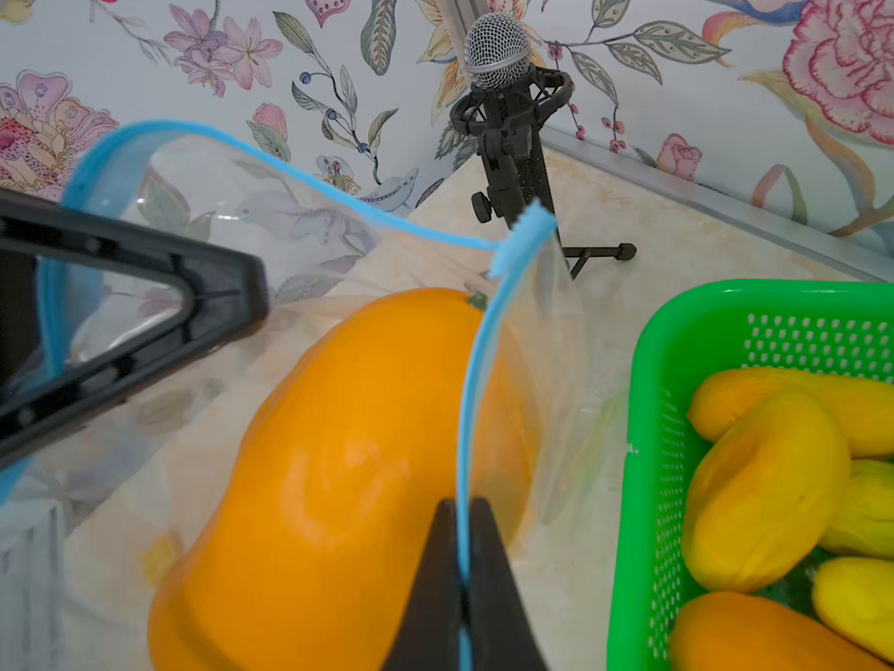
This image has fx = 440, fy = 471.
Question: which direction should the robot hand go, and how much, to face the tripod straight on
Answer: 22 mm to the right and 29 mm up

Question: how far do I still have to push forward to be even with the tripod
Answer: 229 mm

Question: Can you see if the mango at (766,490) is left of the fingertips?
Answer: no

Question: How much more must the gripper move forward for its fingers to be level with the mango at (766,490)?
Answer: 99 mm

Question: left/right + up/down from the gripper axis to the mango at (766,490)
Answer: 153 mm to the right and 108 mm down

